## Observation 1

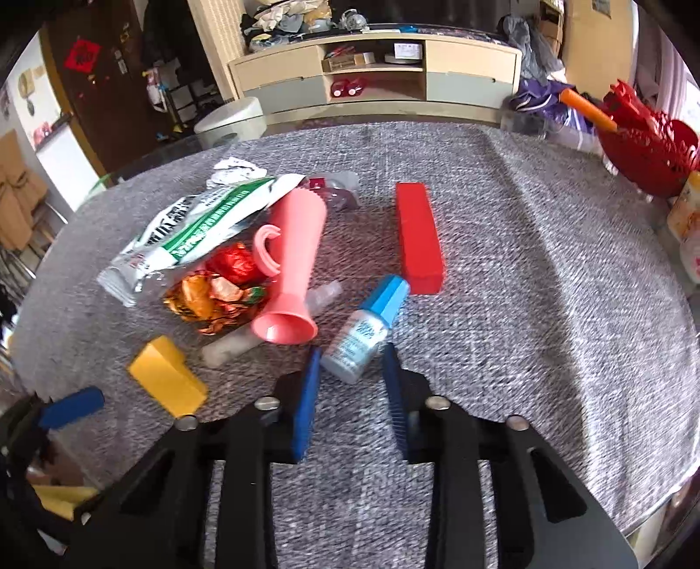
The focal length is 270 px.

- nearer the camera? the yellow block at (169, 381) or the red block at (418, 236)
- Between the yellow block at (169, 381) and the red block at (418, 236), the one that comes first in depth is the yellow block.
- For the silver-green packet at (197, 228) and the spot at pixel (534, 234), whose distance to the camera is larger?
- Between the silver-green packet at (197, 228) and the spot at pixel (534, 234), the greater distance from the camera belongs to the spot at pixel (534, 234).
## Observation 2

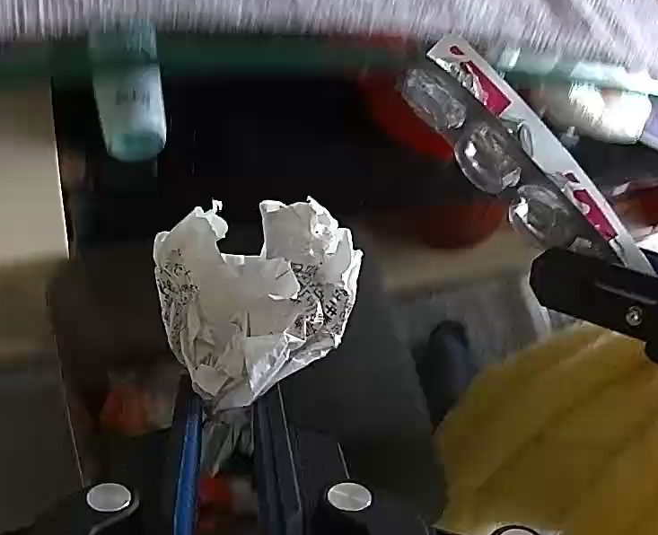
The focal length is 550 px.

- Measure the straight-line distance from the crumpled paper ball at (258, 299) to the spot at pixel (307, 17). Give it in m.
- The crumpled paper ball at (258, 299) and the spot at pixel (307, 17) sit about 0.118 m from each other.
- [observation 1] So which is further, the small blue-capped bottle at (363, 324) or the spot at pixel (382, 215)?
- Between the small blue-capped bottle at (363, 324) and the spot at pixel (382, 215), the object deeper in the scene is the spot at pixel (382, 215).
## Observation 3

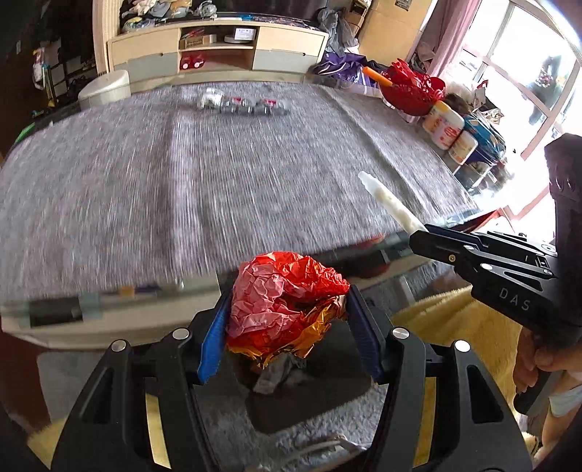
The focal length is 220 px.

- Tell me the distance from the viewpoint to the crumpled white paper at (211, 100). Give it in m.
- The camera sees the crumpled white paper at (211, 100) at a depth of 0.279 m.
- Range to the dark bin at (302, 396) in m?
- From the look of it, the dark bin at (302, 396) is 0.255 m from the camera.
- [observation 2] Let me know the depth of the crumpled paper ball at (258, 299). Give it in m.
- The crumpled paper ball at (258, 299) lies at roughly 0.105 m from the camera.
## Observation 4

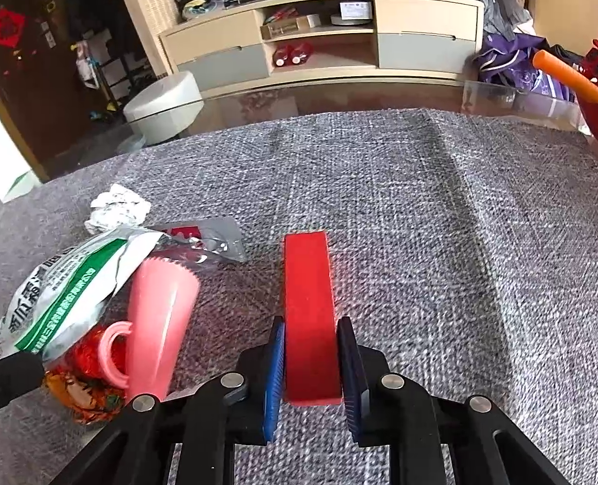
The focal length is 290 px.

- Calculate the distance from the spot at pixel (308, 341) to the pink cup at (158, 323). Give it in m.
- In the real scene, the spot at pixel (308, 341) and the pink cup at (158, 323) are separated by 0.065 m, point to point.
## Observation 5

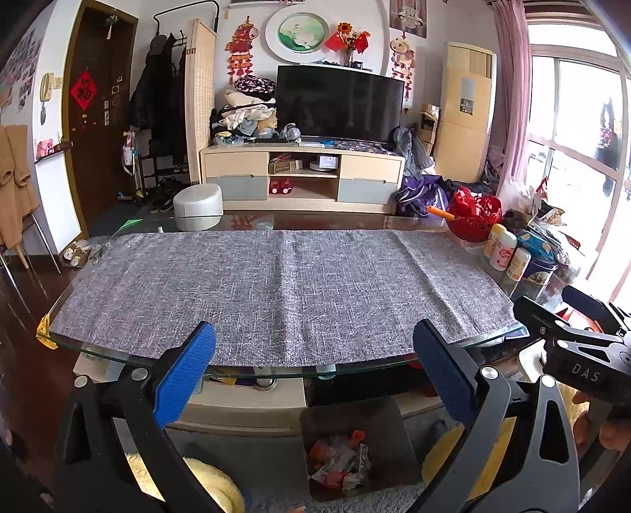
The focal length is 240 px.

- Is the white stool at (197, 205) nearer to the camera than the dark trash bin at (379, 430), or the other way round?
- Looking at the dark trash bin at (379, 430) and the white stool at (197, 205), what sits nearer the lens is the dark trash bin.
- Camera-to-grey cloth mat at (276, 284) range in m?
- In camera coordinates, the grey cloth mat at (276, 284) has a depth of 0.446 m.
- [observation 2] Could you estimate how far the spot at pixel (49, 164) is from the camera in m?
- The distance between the lens and the spot at pixel (49, 164) is 0.292 m.
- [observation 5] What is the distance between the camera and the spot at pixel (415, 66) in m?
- In camera coordinates, the spot at pixel (415, 66) has a depth of 1.625 m.
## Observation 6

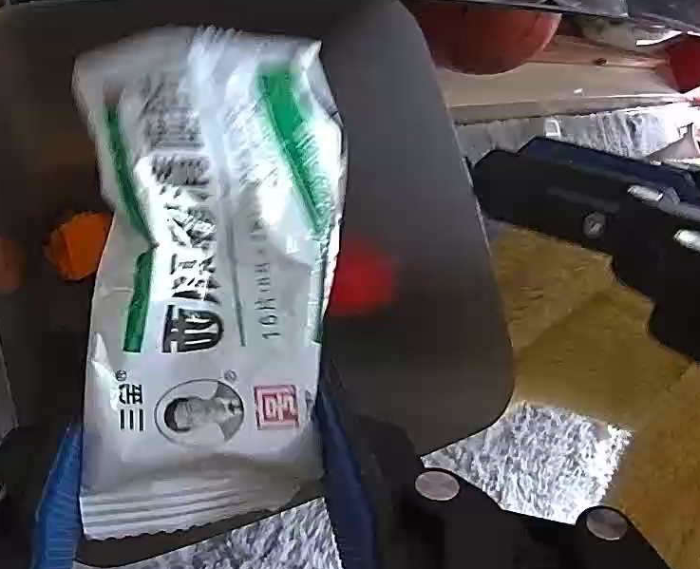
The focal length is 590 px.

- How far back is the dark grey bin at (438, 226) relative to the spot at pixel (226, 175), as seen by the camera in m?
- Along the optical axis, the dark grey bin at (438, 226) is offset behind the spot at pixel (226, 175) by 0.122 m.
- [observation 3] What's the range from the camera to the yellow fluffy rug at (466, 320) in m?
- The estimated depth of the yellow fluffy rug at (466, 320) from the camera is 0.234 m.
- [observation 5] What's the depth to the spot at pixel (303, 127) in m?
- The depth of the spot at pixel (303, 127) is 1.792 m.
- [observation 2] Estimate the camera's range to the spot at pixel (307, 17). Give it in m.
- The distance from the camera to the spot at pixel (307, 17) comes out to 0.178 m.
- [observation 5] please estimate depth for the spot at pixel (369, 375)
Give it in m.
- The distance from the camera to the spot at pixel (369, 375) is 0.467 m.
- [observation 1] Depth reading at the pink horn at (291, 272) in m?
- The pink horn at (291, 272) has a depth from the camera of 0.126 m.
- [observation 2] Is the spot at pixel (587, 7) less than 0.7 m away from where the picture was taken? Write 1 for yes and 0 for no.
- 1
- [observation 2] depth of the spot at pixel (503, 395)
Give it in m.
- Measured from the camera, the spot at pixel (503, 395) is 0.394 m away.
